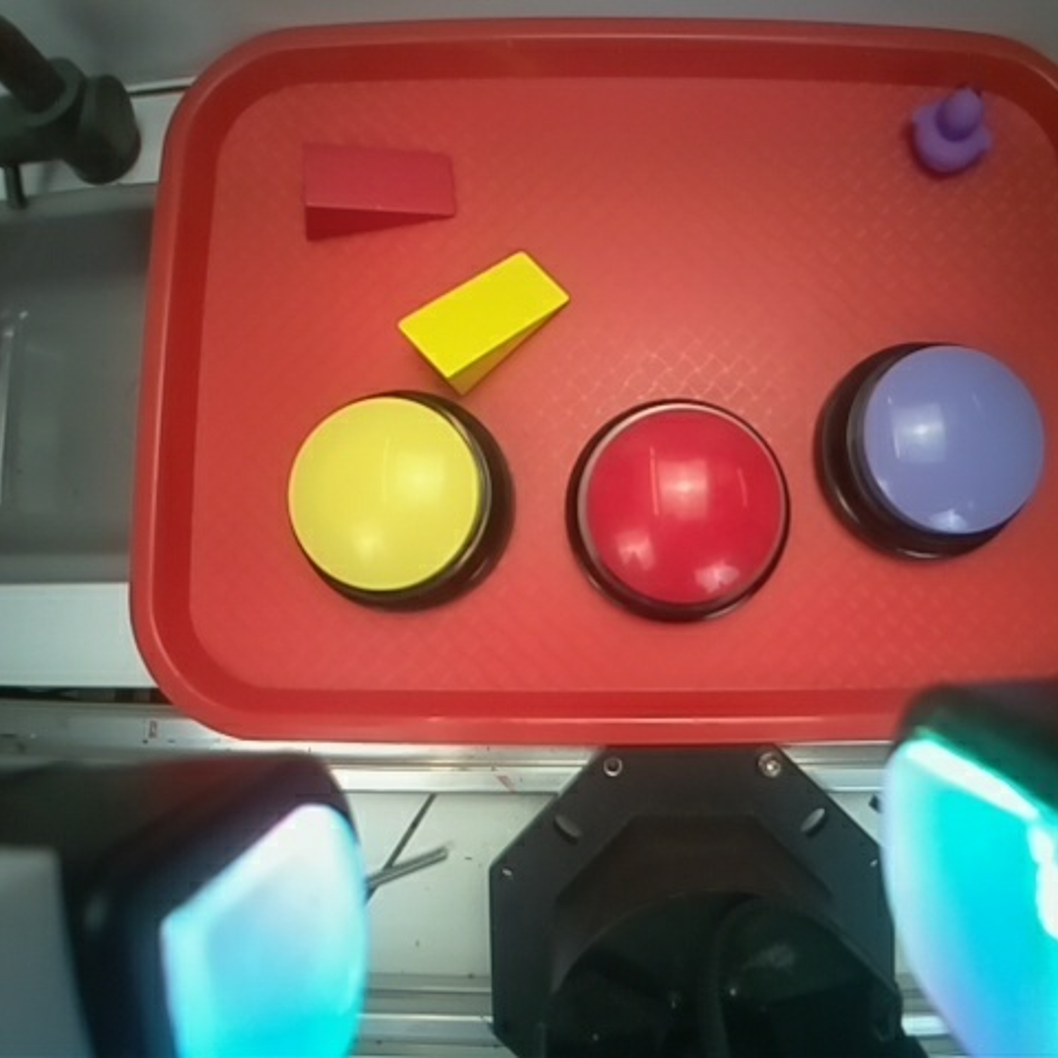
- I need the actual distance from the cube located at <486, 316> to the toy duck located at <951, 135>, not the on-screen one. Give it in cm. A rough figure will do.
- 21cm
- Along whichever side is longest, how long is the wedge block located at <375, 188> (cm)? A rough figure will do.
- 6cm
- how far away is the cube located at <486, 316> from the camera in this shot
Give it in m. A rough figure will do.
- 0.28m
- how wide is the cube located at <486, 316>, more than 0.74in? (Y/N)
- Y
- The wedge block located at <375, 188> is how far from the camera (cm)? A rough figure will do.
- 30cm
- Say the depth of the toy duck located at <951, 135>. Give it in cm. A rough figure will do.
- 30cm
